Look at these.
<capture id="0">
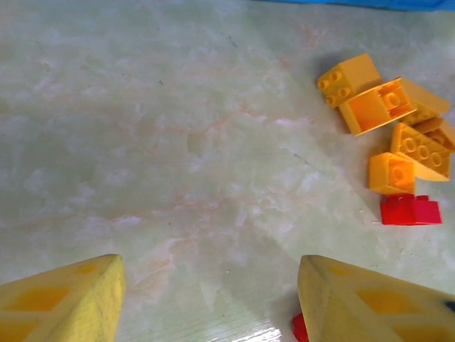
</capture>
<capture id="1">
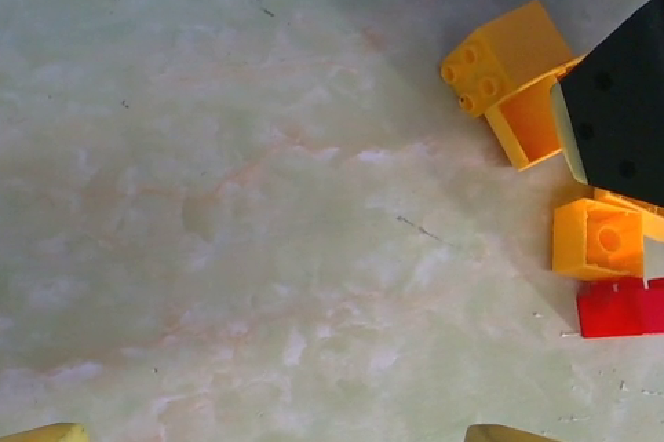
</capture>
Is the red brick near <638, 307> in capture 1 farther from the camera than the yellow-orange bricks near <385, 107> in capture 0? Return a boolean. False
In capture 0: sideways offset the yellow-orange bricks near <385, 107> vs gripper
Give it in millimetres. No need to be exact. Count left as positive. -147
